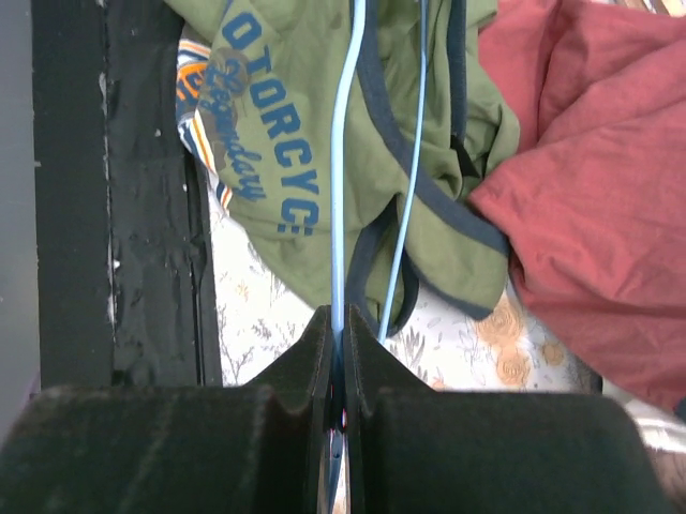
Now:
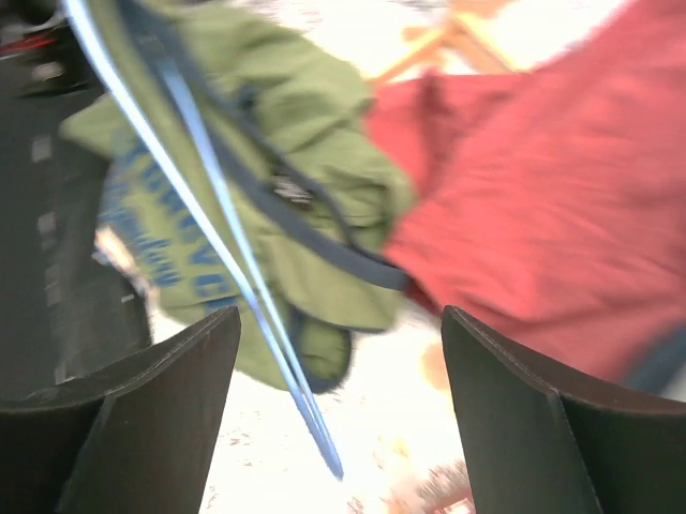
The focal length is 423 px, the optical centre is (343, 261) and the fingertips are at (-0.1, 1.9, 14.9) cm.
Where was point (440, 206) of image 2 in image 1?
[551, 160]
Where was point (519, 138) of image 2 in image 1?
[662, 98]
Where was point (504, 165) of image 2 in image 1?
[641, 129]
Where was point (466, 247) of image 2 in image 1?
[569, 213]
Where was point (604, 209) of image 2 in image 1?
out of view
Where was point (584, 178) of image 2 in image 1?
out of view
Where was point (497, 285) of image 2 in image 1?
[594, 260]
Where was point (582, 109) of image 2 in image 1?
out of view
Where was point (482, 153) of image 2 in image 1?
[614, 108]
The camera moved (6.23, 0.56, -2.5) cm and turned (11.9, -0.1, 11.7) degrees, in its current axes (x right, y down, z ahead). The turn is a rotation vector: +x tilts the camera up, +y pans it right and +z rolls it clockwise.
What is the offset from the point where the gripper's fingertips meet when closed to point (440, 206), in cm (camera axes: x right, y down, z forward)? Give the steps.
Same point in image 1: (551, 160)
Lens distortion: small
Corrected for the turn = (551, 160) rotated by (-11.9, 0.1, -11.7) degrees = (529, 211)
Shift in x = 529 - 440 = 89 px
Pixels from centre = 529 - 343 = 186 px
Depth = (focal length * move right - pixels from centre * move ahead) / shift = (423 * 6.23 - 186 * (-2.5)) / 89 = (2635.29 - (-465)) / 89 = 3100.29 / 89 = 34.8 cm
Right of the camera = (x - centre x) * depth / focal length = (440 - 343) * 34.8 / 423 = 8.0 cm
Down from the camera = (y - centre y) * depth / focal length = (206 - 261) * 34.8 / 423 = -4.5 cm
Offset = (right, down, depth) - fingertips = (8.0, -4.5, 34.8) - (-0.1, 1.9, 14.9) = (8.1, -6.4, 19.9) cm
Between the fingers? no
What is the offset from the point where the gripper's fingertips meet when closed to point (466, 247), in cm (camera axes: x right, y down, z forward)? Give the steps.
Same point in image 1: (569, 213)
Lens distortion: small
Corrected for the turn = (569, 213) rotated by (-11.9, 0.1, -11.7) degrees = (562, 256)
Shift in x = 562 - 466 = 96 px
Pixels from centre = 562 - 343 = 219 px
Depth = (focal length * move right - pixels from centre * move ahead) / shift = (423 * 6.23 - 219 * (-2.5)) / 96 = (2635.29 - (-547.5)) / 96 = 3182.79 / 96 = 33.2 cm
Right of the camera = (x - centre x) * depth / focal length = (466 - 343) * 33.2 / 423 = 9.7 cm
Down from the camera = (y - centre y) * depth / focal length = (247 - 261) * 33.2 / 423 = -1.1 cm
Offset = (right, down, depth) - fingertips = (9.7, -1.1, 33.2) - (-0.1, 1.9, 14.9) = (9.8, -3.0, 18.3) cm
Between the fingers? no
